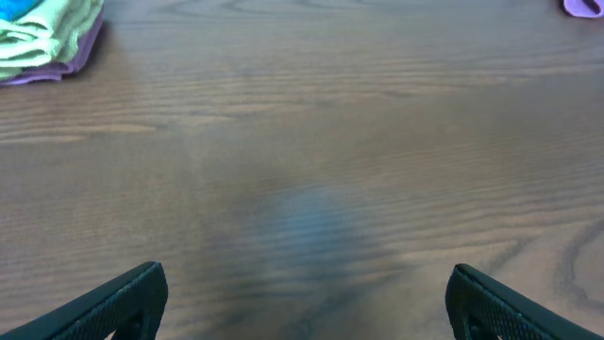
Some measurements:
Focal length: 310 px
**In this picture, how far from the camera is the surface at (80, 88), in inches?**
12.7 inches.

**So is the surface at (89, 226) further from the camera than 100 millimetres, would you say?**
Yep.

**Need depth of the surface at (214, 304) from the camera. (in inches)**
7.8 inches.

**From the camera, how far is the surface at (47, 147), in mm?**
270 millimetres.

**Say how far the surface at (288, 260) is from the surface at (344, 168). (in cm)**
9.8 centimetres.

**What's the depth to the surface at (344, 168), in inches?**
10.8 inches.

